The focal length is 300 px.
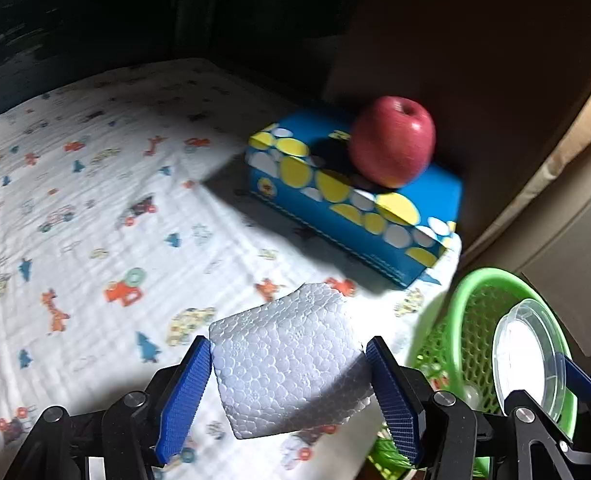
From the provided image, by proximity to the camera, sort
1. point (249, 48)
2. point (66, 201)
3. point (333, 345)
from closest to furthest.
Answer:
point (333, 345), point (66, 201), point (249, 48)

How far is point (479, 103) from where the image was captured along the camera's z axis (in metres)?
0.28

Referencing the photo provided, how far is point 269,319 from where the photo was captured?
12.2 centimetres

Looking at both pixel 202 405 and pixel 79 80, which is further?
pixel 79 80

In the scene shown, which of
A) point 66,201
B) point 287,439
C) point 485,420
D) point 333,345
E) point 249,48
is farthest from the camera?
point 249,48

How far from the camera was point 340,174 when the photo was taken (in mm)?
279

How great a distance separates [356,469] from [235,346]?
0.566ft

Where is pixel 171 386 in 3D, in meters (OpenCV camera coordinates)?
(-0.037, 0.042, 0.075)

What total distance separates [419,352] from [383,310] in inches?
2.29

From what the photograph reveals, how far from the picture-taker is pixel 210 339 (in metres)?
0.12

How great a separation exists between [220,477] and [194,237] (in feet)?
0.75

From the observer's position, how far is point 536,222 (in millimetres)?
575

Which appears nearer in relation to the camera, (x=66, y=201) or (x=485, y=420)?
(x=485, y=420)

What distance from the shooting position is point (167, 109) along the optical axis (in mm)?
451

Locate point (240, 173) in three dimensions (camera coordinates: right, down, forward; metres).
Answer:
(-0.070, -0.087, 0.378)

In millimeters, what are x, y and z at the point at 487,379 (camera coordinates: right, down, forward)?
(320, 220, 375)

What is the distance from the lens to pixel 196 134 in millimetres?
416

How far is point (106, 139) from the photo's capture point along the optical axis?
37.0 centimetres

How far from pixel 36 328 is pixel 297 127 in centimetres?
34.3

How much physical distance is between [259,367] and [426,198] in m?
0.25

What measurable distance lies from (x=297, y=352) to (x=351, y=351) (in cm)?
2.2

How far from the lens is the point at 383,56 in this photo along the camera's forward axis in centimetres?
32.4
